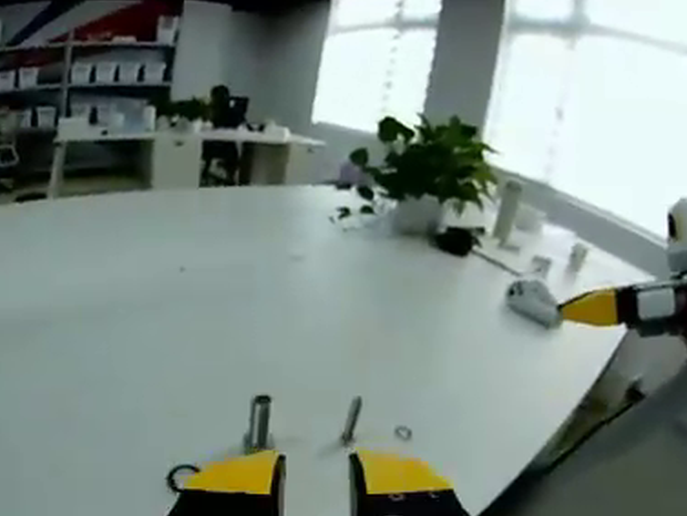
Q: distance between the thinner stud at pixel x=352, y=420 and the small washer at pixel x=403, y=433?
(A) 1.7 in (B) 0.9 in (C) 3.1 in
(C)
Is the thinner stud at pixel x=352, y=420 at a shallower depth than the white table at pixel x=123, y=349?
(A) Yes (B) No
(A)
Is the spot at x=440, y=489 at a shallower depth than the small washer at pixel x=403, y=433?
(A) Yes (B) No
(A)
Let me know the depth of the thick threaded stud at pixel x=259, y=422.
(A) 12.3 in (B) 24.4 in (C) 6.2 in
(A)
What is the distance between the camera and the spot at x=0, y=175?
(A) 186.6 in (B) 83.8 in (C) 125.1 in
(C)
